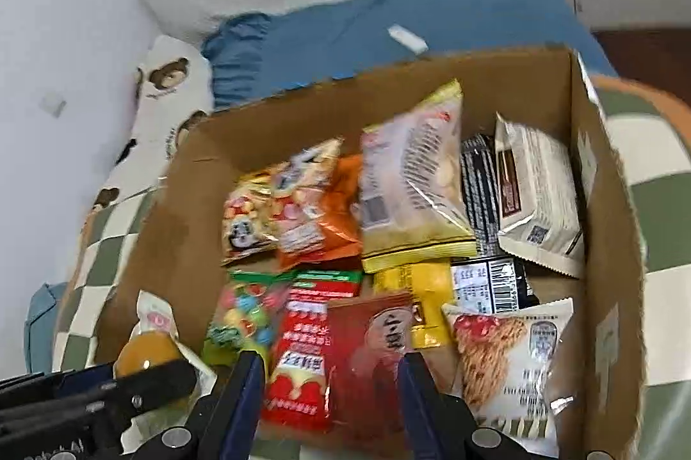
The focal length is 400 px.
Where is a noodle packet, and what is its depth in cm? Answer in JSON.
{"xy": [412, 205], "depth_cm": 23.7}
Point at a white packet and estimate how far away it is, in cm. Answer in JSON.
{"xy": [540, 228], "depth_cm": 22.2}
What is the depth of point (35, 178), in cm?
95.2
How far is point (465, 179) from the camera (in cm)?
27.0
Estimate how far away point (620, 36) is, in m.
1.290
